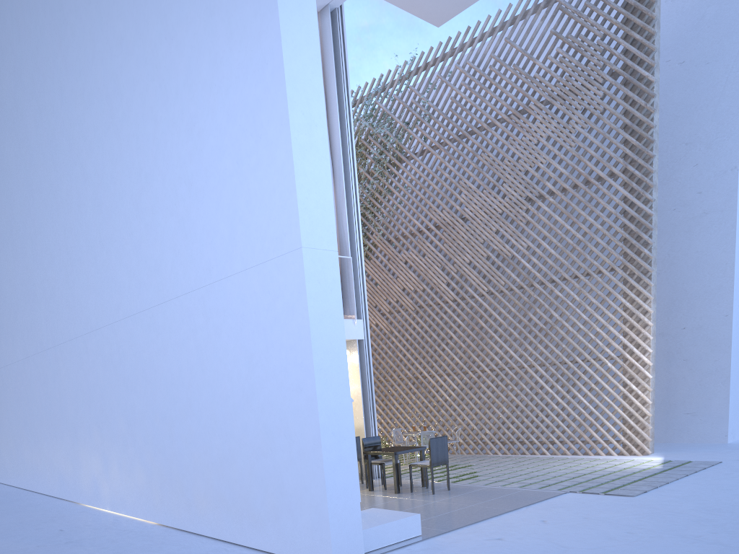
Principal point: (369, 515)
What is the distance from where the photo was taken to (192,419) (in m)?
3.46

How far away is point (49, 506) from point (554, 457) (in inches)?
189

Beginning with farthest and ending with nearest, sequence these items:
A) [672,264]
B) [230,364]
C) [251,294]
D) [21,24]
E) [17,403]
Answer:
[17,403], [672,264], [21,24], [230,364], [251,294]

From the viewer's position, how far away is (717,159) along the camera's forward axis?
5.44m

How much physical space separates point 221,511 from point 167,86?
84.9 inches

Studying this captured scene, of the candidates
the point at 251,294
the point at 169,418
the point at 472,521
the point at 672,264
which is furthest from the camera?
the point at 672,264

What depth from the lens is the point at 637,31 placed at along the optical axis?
4.86 m

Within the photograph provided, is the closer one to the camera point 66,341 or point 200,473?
point 200,473

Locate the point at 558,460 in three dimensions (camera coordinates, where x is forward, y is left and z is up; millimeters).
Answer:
(5614, -1784, 521)

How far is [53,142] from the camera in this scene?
4.18 meters

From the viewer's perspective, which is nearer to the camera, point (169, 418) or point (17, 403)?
point (169, 418)

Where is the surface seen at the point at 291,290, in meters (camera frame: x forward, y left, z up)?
(2.54, 0.34, 0.96)

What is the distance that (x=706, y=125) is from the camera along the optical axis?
545 cm

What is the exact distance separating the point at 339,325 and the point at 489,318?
403 centimetres

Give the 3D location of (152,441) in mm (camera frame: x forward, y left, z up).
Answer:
(3944, 1440, 491)

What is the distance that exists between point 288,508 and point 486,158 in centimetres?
482

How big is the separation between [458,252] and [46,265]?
12.8 ft

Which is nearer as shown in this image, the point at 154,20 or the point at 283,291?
the point at 283,291

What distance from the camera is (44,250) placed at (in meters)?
4.78

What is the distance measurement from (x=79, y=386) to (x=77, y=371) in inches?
4.5

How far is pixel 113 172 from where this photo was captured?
3578 mm

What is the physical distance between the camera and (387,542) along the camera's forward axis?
3.02 m

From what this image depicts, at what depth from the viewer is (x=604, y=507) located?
11.6 feet
